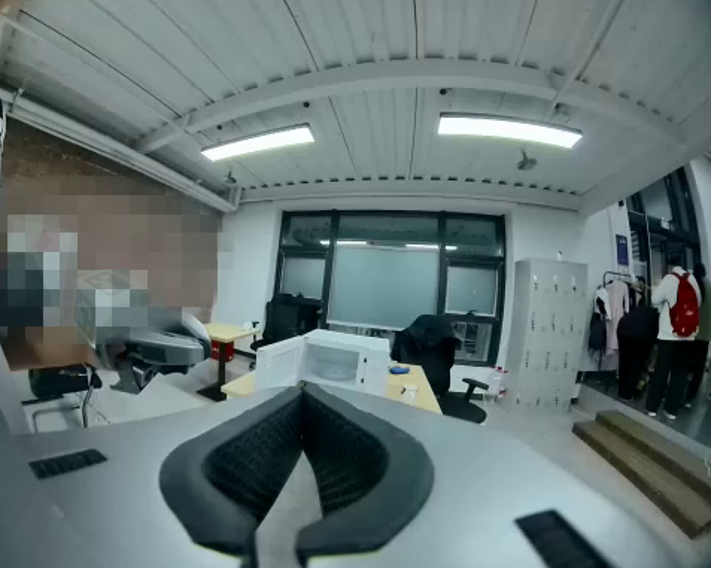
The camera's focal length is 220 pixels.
Which is the more faraway one, the microwave or point <169, 248>?
Point <169, 248>
